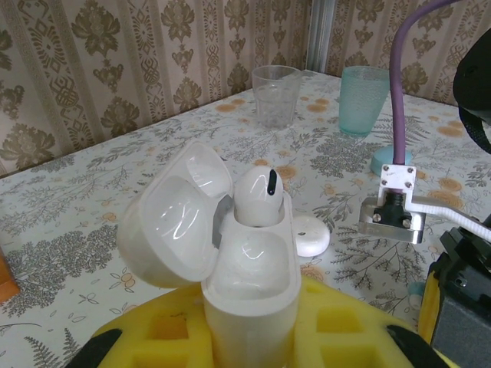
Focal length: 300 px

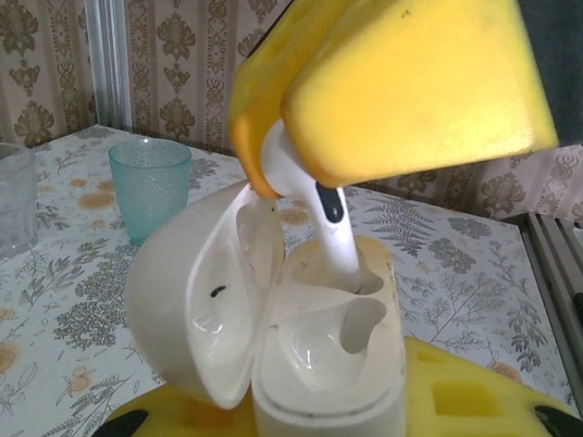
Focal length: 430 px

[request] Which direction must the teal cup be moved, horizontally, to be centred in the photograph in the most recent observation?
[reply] right
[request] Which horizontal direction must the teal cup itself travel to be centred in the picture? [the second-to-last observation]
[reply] left
